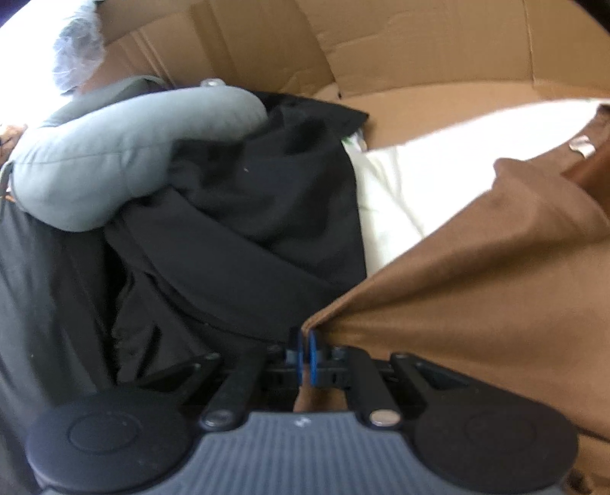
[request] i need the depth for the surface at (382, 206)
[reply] Around 175mm.
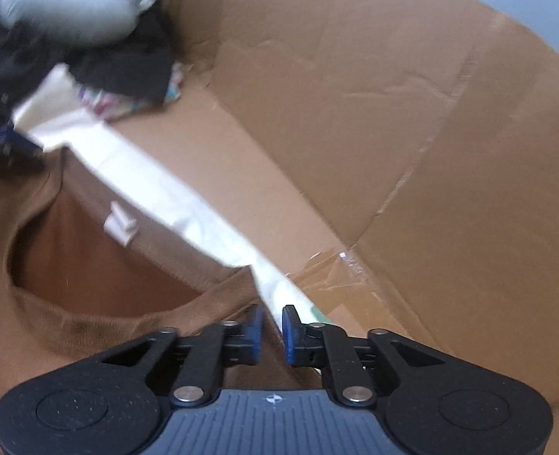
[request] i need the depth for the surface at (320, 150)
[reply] Around 242mm.
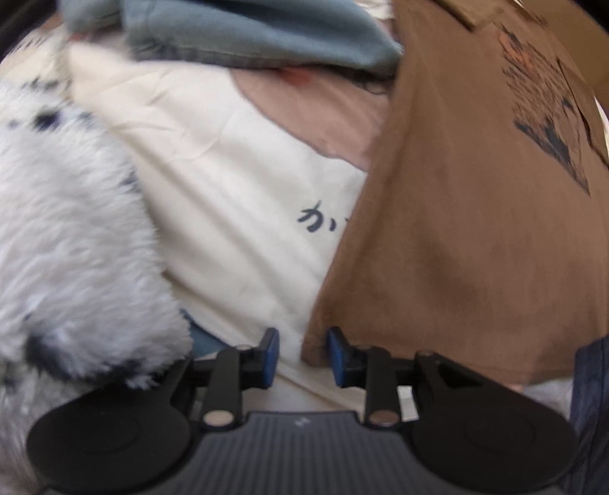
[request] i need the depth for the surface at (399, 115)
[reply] Around 177mm.
